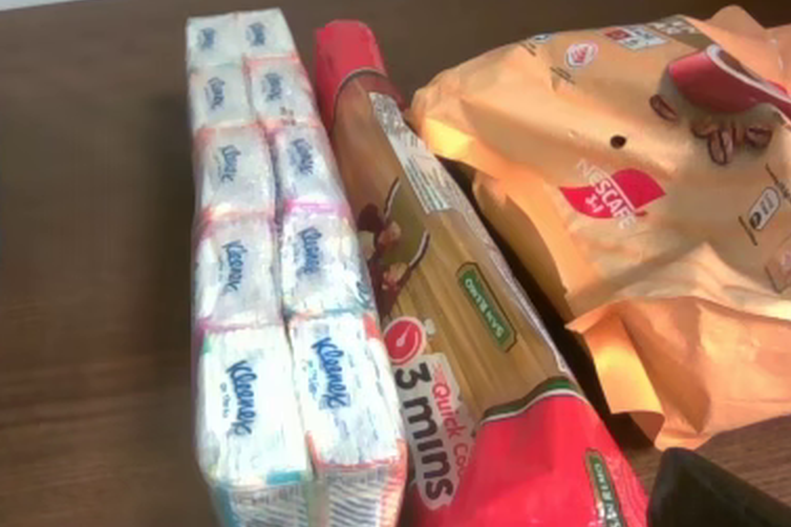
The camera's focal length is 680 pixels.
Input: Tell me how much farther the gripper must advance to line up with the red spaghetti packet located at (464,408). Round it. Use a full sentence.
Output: Moving straight along its axis, the tool tip reaches the level of the red spaghetti packet located at (464,408) after 11 cm.
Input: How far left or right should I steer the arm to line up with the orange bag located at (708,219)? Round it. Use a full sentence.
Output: The arm's lateral step to align the jaws with the orange bag located at (708,219) is 14 cm right.
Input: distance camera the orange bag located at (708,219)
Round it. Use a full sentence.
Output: The z-distance from the camera to the orange bag located at (708,219) is 24 cm.
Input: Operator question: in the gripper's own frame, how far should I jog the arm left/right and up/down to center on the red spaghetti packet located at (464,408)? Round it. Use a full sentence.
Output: Aligning the claw with the red spaghetti packet located at (464,408) in the gripper frame takes 5 cm right and 7 cm down.
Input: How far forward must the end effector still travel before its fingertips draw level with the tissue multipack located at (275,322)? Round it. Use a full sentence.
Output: For the fingertips to be even with the tissue multipack located at (275,322), the arm must advance 11 cm.
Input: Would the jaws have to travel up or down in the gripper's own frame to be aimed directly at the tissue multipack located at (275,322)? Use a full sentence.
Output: To aim directly at the tissue multipack located at (275,322), the end effector must shift, in its own frame, down.
